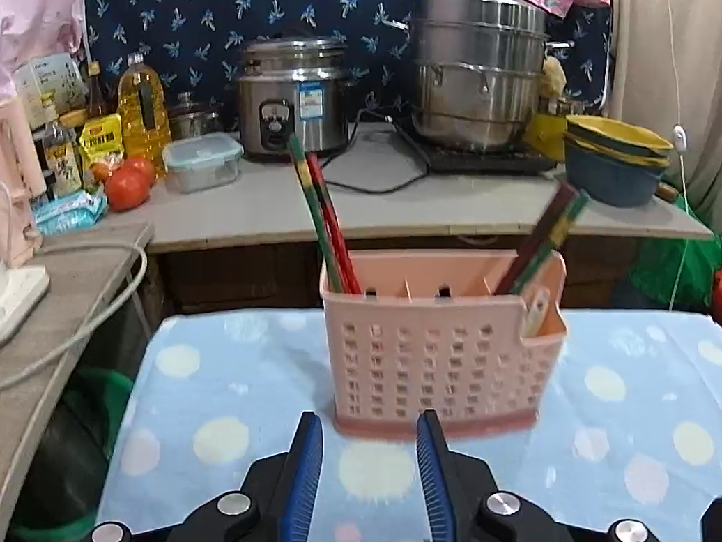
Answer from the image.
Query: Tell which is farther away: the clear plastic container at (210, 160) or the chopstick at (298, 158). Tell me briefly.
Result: The clear plastic container.
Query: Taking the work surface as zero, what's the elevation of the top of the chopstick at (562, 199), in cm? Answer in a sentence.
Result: Its top is 21.3 centimetres up.
